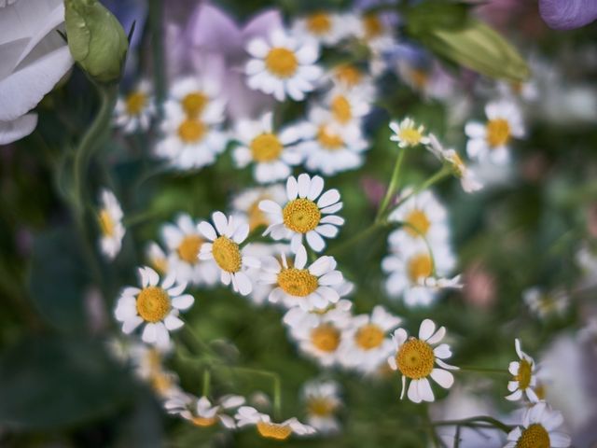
1. For my lab report, what is the width of the daisy flower at column 304, row 213?
1.8cm
